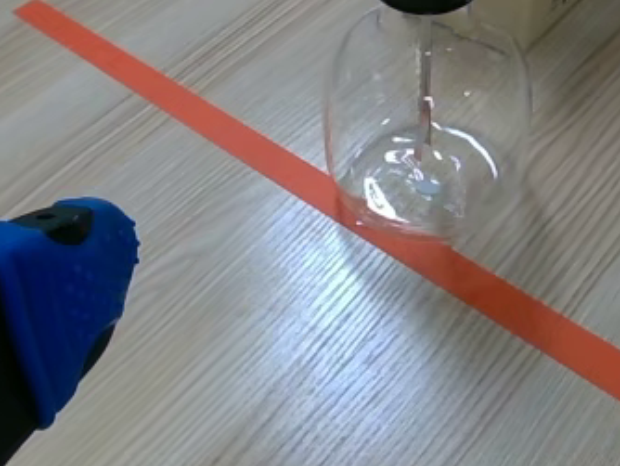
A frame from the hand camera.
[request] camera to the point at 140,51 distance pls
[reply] 0.451 meters, roughly.
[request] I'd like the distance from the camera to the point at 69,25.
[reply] The point at 69,25 sits about 0.476 meters away.
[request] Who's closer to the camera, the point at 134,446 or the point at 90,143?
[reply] The point at 134,446.
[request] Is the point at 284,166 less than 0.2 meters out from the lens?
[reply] no
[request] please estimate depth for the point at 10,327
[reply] 0.090 meters or so.
